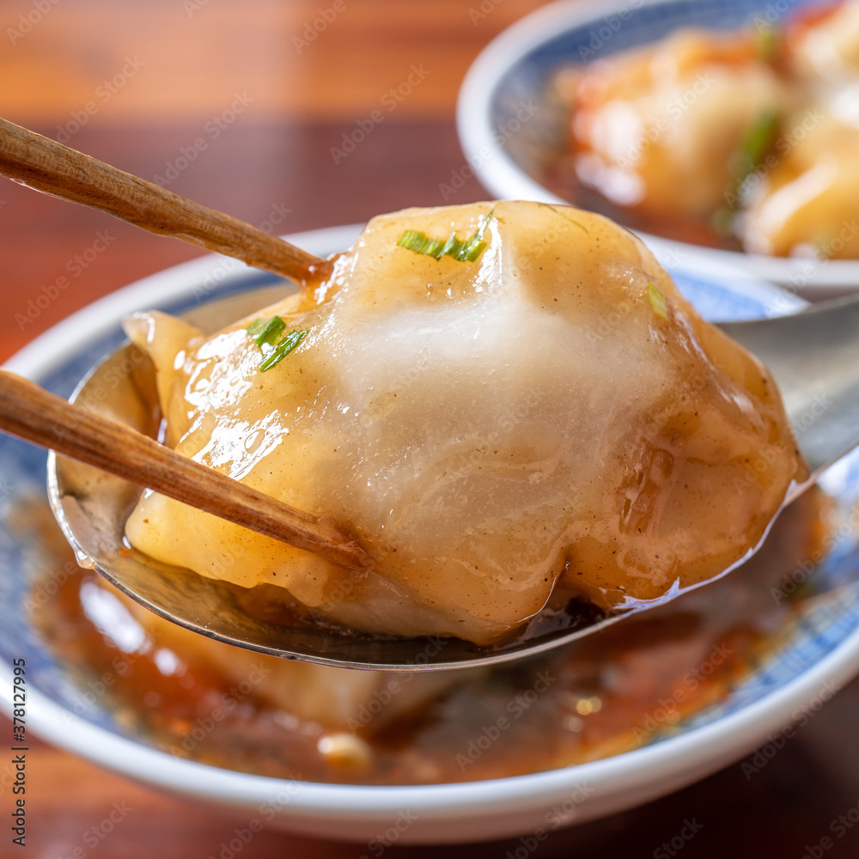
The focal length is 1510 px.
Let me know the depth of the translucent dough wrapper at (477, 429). Looks like 13.2 centimeters.
